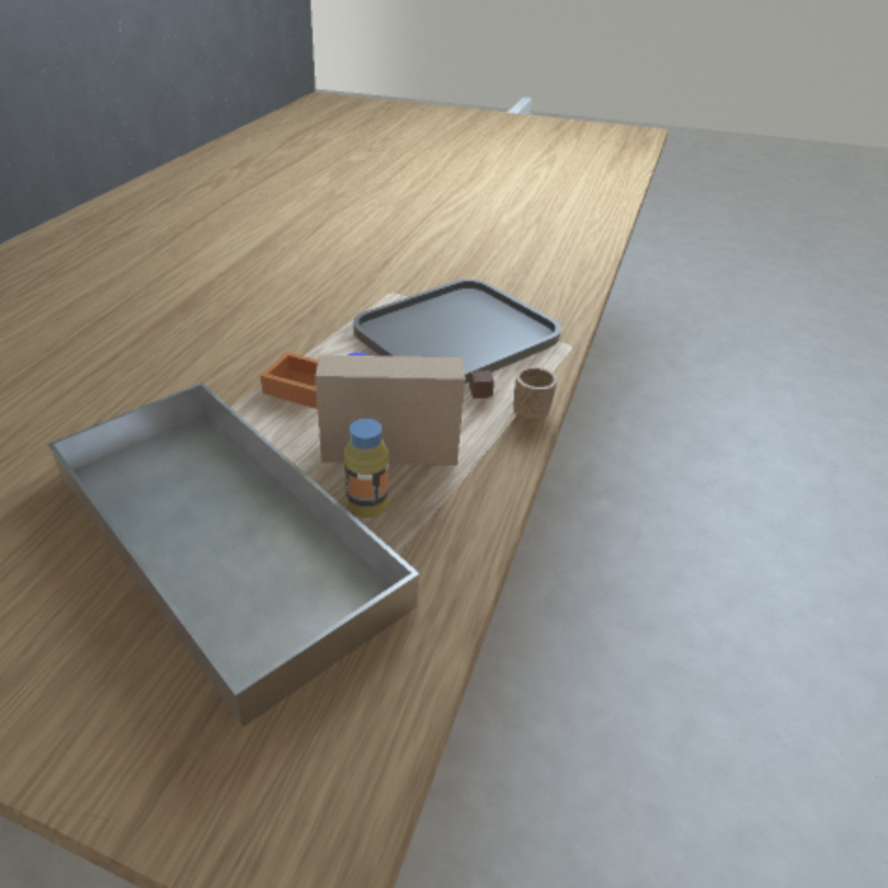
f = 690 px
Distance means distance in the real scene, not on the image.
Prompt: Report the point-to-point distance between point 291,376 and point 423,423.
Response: 23.1 cm

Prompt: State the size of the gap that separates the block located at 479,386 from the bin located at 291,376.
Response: 16.0 cm

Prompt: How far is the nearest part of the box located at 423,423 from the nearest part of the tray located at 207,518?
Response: 5.0 cm

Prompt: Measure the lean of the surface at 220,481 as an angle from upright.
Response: 90°

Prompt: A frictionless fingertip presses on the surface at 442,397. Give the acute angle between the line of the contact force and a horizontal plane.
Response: 0°

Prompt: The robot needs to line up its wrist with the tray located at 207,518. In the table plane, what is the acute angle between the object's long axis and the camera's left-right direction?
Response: 46°

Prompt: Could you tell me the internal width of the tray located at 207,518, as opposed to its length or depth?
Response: 16.7 cm

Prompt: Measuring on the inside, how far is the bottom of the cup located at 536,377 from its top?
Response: 4.3 cm

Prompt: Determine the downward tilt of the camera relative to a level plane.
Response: 39°

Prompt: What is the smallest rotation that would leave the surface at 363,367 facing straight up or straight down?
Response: 1°

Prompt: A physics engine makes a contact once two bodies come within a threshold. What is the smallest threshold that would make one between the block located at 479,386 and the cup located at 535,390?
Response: 2.6 cm

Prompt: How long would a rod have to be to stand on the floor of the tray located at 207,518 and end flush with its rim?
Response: 4.0 cm

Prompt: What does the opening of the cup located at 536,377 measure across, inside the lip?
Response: 3.9 cm

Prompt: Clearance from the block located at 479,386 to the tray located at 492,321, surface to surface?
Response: 1.0 cm

